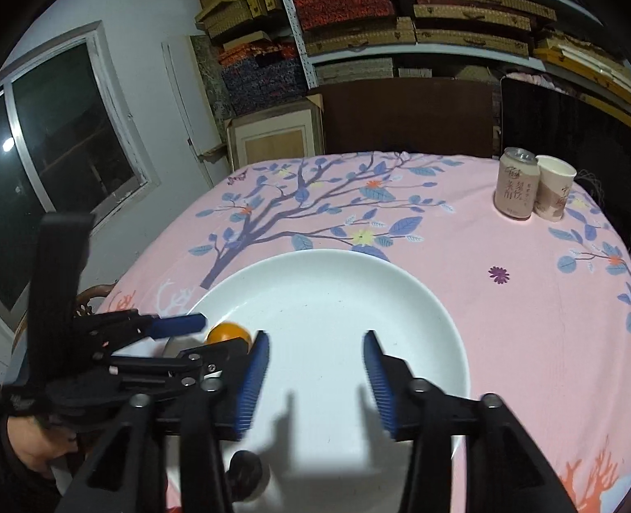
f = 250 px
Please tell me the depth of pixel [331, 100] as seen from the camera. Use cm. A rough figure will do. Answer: approximately 109 cm
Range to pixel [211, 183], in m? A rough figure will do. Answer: approximately 1.46 m
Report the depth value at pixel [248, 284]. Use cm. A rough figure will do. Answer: approximately 26 cm
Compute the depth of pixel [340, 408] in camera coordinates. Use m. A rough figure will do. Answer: approximately 0.16 m
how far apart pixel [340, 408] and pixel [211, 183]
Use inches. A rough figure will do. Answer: approximately 62 in
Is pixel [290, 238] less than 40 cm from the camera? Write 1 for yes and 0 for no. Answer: 1
